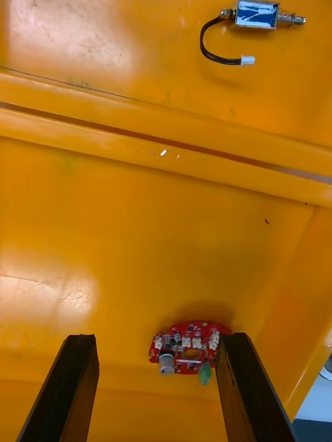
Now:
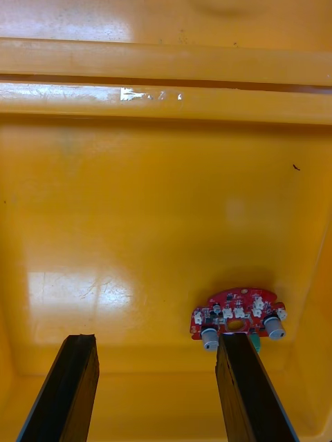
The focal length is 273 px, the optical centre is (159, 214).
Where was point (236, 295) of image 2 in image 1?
[196, 327]
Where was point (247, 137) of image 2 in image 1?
[230, 189]
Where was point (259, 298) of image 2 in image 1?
[217, 332]
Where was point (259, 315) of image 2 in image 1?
[214, 348]
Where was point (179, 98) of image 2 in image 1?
[178, 157]
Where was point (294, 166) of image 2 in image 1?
[265, 220]
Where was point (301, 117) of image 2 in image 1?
[276, 191]
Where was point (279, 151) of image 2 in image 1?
[254, 206]
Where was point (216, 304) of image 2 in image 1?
[177, 332]
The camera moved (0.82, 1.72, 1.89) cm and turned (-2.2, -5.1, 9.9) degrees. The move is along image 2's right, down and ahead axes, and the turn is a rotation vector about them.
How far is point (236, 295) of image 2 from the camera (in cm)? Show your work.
Match in image 1: (196, 327)
Lens distortion: small
With the camera's turn undone = (196, 327) rotated by (2.2, 5.1, -9.9) degrees = (238, 307)
Disparity in y = 307 − 295 = 12 px
Pixels from centre = 307 − 214 = 93 px
Depth = (focal length × move down − pixels from centre × move ahead) ÷ disparity = (273 × 1.72 − 93 × 1.89) ÷ 12 = (469.56 − 175.77) ÷ 12 = 293.79 ÷ 12 = 24.5 cm
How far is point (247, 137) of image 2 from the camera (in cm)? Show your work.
Match in image 1: (230, 189)
Lens distortion: small
With the camera's turn undone = (230, 189) rotated by (2.2, 5.1, -9.9) degrees = (250, 163)
Disparity in y = 163 − 137 = 26 px
Pixels from centre = 163 − 214 = -51 px
Depth = (focal length × move down − pixels from centre × move ahead) ÷ disparity = (273 × 1.72 − (-51) × 1.89) ÷ 26 = (469.56 − (-96.39)) ÷ 26 = 565.95 ÷ 26 = 21.8 cm
